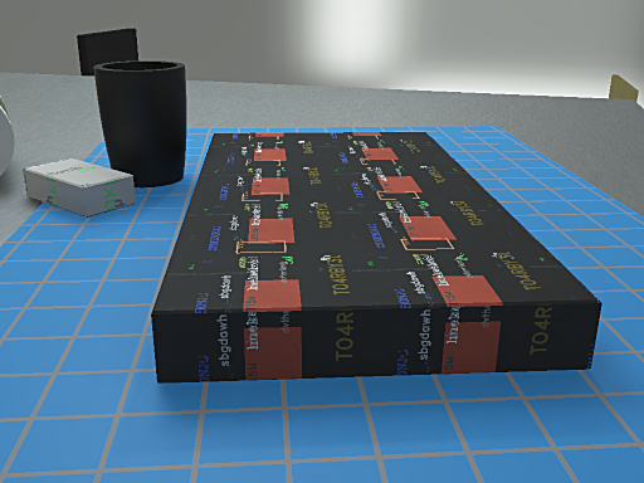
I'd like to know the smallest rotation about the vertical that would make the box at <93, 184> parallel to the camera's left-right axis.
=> 38 deg.
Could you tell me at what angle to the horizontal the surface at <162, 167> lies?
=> 82 deg.
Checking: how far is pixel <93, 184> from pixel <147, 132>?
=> 5 cm.
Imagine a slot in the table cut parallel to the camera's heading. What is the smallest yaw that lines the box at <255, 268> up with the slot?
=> 4 deg.
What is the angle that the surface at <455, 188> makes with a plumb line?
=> 90 deg.
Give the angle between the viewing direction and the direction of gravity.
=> 69 deg.
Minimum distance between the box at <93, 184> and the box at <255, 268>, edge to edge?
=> 4 cm.
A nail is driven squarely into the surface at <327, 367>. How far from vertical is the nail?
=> 90 deg.
